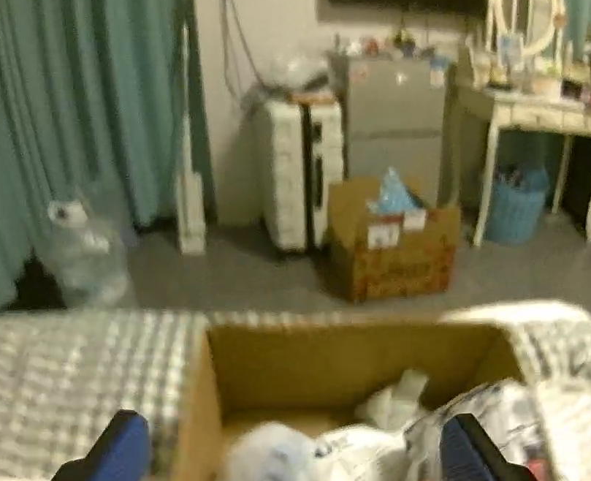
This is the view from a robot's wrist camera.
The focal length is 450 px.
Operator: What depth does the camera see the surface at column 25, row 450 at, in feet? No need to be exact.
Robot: 1
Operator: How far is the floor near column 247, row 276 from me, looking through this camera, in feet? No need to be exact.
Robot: 6
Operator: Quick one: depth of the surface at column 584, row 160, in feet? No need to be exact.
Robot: 6
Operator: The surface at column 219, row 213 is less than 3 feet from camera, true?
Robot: No
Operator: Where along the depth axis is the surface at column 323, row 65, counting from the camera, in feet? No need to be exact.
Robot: 5
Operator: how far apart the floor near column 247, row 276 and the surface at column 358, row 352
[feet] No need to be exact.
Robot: 5
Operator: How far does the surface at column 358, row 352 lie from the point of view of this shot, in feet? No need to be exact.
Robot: 1
